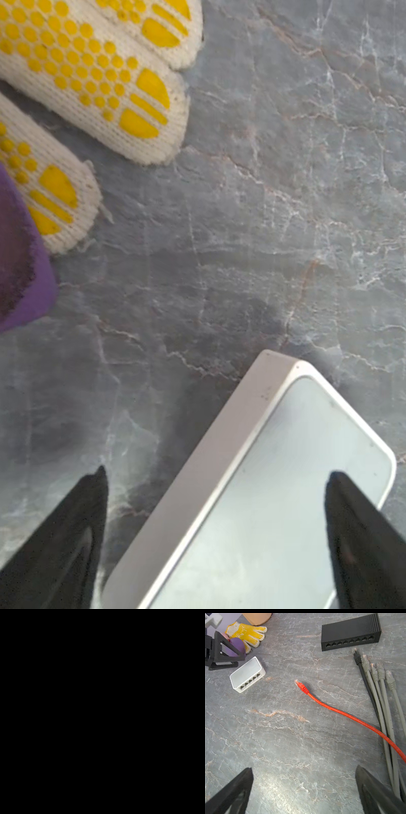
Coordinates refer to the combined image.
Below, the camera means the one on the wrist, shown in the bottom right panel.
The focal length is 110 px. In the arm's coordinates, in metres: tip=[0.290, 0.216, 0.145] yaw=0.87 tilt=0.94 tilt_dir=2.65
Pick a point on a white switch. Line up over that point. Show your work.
White switch: pixel (247, 673)
Going straight down, the gripper lands at: (322, 769)
Offset right in the picture ≈ -0.203 m
Offset up in the picture ≈ 0.244 m
Picture right, in the arm's axes = (cos(yaw), sin(yaw)) = (cos(0.87), sin(0.87)) = (0.645, 0.764)
Picture up, in the arm's axes = (-sin(yaw), cos(yaw)) = (-0.764, 0.645)
Move = offset right · picture right + offset up · picture up = -0.203 · (0.645, 0.764) + 0.244 · (-0.764, 0.645) = (-0.317, 0.002) m
Goal = tip + move = (0.290, 0.216) + (-0.317, 0.002) = (-0.027, 0.218) m
Distance to move = √((-0.317)² + 0.002²) = 0.317 m
Lined up to begin with (within 0.02 m)? 0.317 ≥ 0.02, so no
